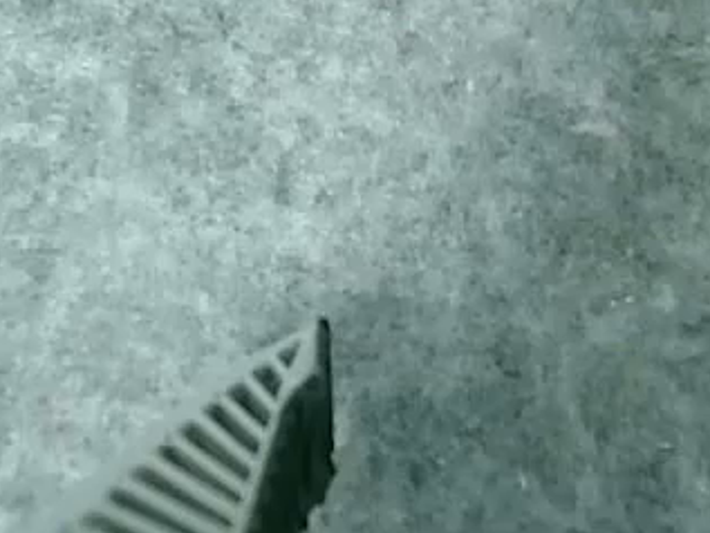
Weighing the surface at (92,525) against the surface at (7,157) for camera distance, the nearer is the surface at (92,525).
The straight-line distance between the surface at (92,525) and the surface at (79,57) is 0.076 m.
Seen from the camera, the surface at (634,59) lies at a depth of 0.155 m.
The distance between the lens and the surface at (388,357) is 0.146 m.
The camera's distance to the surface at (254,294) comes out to 0.145 m.
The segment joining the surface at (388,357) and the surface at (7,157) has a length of 0.060 m.
